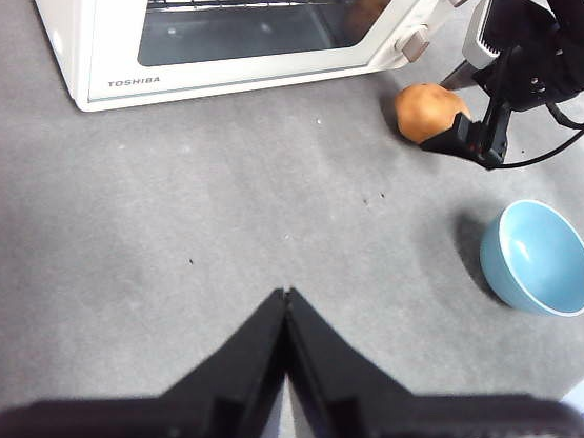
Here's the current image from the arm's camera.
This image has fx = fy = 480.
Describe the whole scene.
A white Toshiba oven with a dark glass front stands at the top of a grey, speckled surface. To the right are a rounded orange-brown object, a black robotic gripper reaching in beside it, and a light blue bowl. Another dark, blurry gripper part is close to the camera at the bottom.

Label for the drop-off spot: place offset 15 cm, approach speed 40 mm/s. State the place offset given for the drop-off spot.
The place offset is 15 cm.

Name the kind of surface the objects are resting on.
A speckled grey flat surface

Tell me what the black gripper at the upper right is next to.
It is next to the rounded orange-brown object.

How far off is point (508, 386) from whoever took this picture (cm)? Use a full sentence.
The distance from the camera to point (508, 386) is 46.1 cm.

